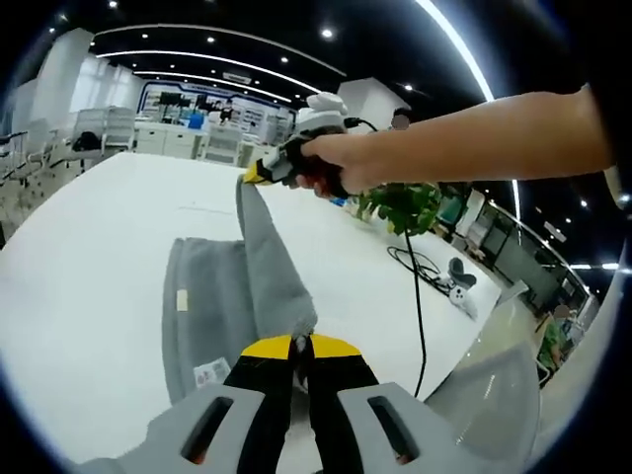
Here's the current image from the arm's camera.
Q1. hey which is further back, the grey towel at (213, 306) or the surface at (411, 319)
A. the grey towel at (213, 306)
B. the surface at (411, 319)
A1. B.

Q2. How far is the surface at (411, 319) located from the grey towel at (213, 306)?
A. 40.2 centimetres
B. 79.4 centimetres
C. 56.5 centimetres
A2. A.

Q3. Would you say the surface at (354, 168) sits under 9 centimetres away from the camera?
A. No
B. Yes
A3. A.

Q4. hey which is further back, the surface at (202, 127) or the surface at (191, 171)
A. the surface at (202, 127)
B. the surface at (191, 171)
A4. A.

Q5. I'd like the distance from the camera to the surface at (378, 118).
A. 622.6 centimetres
B. 296.0 centimetres
A5. B.

Q6. Would you say the surface at (357, 224) is behind the surface at (196, 79), depth-wise, from the camera's view?
A. Yes
B. No
A6. B.

Q7. Distance between the surface at (191, 171) and the surface at (354, 168) please
A. 169.9 centimetres
B. 78.0 centimetres
C. 35.8 centimetres
A7. B.

